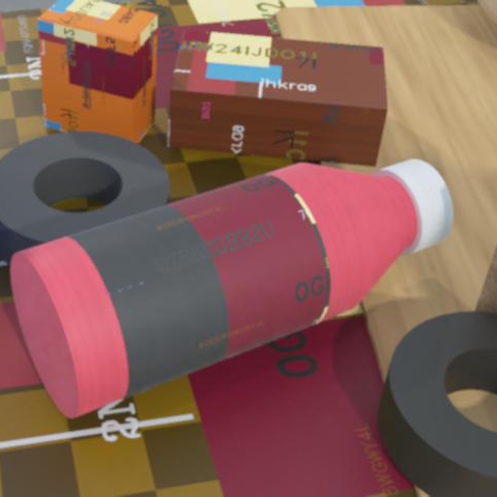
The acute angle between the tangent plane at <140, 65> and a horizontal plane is 90°.
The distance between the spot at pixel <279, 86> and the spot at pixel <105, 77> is 0.068 metres.
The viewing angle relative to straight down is 49°.
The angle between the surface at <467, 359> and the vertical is 0°.
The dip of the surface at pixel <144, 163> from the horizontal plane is 0°.
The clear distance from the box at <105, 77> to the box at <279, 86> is 0.008 metres.
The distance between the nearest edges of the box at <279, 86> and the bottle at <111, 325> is 0.039 metres.
